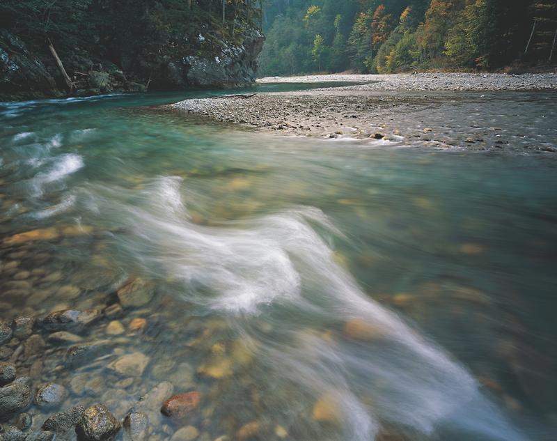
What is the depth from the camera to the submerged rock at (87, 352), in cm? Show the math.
Edges: (64, 359), (110, 343)
Real span parallel to the image plane ≈ 23.5 cm
Apparent span = √((110 − 64)² + (359 − 343)²) = 49 px
Focal length ≈ 310 px
Distance = focal length × real span / apparent span = 310 × 23.5 / 49 = 148.7 cm
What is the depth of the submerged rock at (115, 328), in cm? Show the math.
Edges: (105, 329), (124, 329)
Real span parallel to the image plane ≈ 10.4 cm
Apparent span = 124 − 105 = 19 px
Distance = focal length × real span / apparent span = 310 × 10.4 / 19 = 169.7 cm
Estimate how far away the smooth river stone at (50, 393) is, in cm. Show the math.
Edges: (35, 395), (65, 395)
Real span parallel to the image plane ≈ 12.4 cm
Apparent span = 65 − 35 = 30 px
Distance = focal length × real span / apparent span = 310 × 12.4 / 30 = 128.1 cm
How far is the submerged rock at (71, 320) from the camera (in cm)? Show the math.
Edges: (42, 321), (99, 316)
Real span parallel to the image plane ≈ 31.2 cm
Apparent span = √((99 − 42)² + (321 − 316)²) = 57 px
Distance = focal length × real span / apparent span = 310 × 31.2 / 57 = 169.7 cm
